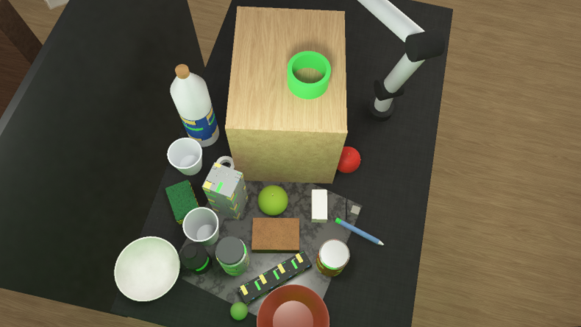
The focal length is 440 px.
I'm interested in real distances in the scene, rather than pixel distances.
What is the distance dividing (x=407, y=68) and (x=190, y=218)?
64.3cm

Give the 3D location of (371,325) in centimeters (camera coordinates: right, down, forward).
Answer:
(20.3, 40.5, 108.4)

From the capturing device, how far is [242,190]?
1.099 m

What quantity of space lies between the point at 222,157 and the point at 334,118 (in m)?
0.404

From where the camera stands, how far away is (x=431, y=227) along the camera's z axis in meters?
2.159

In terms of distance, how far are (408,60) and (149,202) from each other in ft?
4.360

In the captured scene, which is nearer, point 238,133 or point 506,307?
point 238,133

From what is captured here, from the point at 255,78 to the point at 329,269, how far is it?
478 mm

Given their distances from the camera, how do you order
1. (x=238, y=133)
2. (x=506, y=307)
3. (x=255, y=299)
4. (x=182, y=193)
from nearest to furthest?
(x=238, y=133), (x=255, y=299), (x=182, y=193), (x=506, y=307)

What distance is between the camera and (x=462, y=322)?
6.502 ft

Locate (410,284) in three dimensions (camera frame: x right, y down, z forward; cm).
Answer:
(31.2, 31.4, 112.6)

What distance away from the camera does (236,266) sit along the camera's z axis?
1021 millimetres

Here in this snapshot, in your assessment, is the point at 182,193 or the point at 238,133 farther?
the point at 182,193

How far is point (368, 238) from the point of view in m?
1.162

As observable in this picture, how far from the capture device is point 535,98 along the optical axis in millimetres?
2473

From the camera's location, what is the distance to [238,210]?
1142 mm

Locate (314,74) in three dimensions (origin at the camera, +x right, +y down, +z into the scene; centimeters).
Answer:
(5.5, -20.6, 101.3)

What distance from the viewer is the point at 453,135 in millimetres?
2368

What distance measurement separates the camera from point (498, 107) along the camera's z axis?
2.443 meters

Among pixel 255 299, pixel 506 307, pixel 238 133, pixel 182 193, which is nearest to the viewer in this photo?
pixel 238 133

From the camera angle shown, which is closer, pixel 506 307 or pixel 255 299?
pixel 255 299

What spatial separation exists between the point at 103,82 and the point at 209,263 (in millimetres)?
652

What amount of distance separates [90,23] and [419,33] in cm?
86.4
